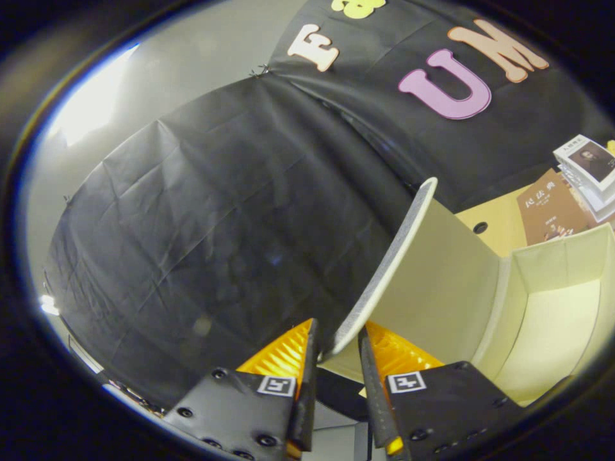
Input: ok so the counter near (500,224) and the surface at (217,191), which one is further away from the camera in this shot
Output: the surface at (217,191)
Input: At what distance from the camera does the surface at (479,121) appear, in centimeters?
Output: about 46.8 centimeters
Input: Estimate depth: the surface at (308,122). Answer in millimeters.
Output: about 847 millimeters
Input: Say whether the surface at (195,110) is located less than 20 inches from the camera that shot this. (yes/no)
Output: no
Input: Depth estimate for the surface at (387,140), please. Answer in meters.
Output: about 0.825 meters
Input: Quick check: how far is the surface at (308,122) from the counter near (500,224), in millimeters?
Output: about 894 millimeters
